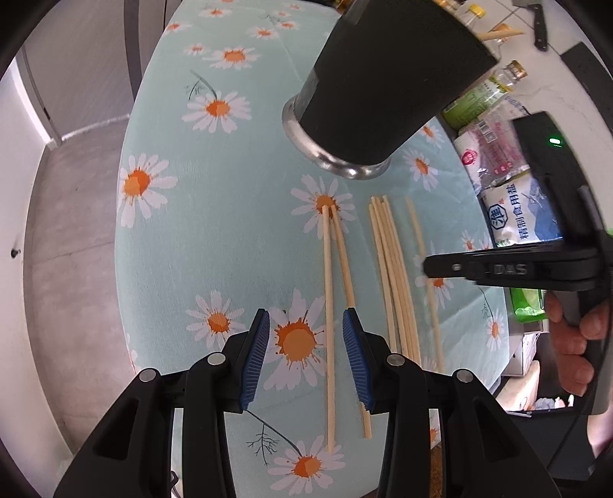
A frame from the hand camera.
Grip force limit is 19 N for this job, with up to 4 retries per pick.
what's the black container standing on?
Pale blue-green cloth with a daisy print
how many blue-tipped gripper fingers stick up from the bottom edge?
There are two.
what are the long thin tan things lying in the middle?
They're thin wooden sticks that look like chopsticks.
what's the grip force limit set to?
19 N
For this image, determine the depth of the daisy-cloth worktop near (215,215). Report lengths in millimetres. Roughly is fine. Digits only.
150
